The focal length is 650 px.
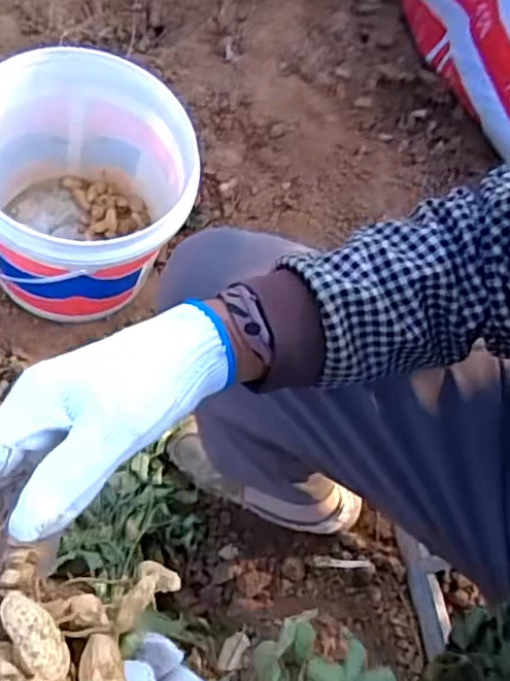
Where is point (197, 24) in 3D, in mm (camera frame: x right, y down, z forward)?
(-97, -532, 1068)

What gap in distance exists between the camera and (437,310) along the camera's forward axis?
1.294 feet

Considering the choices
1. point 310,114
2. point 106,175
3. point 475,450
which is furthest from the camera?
point 310,114

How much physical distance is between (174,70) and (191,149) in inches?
14.52

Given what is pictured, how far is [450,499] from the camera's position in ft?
1.553

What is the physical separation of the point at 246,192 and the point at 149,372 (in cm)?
68.8

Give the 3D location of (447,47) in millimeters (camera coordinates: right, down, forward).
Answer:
(306, -465, 1024)

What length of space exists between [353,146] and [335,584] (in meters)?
0.636

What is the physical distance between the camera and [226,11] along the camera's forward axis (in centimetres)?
104.5

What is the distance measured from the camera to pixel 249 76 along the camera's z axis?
102.1 centimetres

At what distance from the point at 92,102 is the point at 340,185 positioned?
381 millimetres

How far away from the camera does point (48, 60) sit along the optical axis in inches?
28.27

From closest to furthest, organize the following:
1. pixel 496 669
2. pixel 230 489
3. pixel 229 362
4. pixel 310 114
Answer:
pixel 229 362
pixel 496 669
pixel 230 489
pixel 310 114

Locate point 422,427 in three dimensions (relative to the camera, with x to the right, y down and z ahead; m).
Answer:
(0.122, 0.062, 0.482)

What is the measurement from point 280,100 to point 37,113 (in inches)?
15.56

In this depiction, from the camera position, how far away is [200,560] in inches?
32.18

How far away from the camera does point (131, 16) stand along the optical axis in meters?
1.074

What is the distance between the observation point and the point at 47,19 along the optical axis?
1.038 metres

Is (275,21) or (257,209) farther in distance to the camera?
(275,21)

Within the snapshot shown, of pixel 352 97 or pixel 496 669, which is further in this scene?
pixel 352 97

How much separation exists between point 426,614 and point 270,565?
7.09 inches

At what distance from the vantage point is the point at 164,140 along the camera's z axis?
31.34 inches

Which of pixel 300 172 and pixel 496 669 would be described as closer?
pixel 496 669
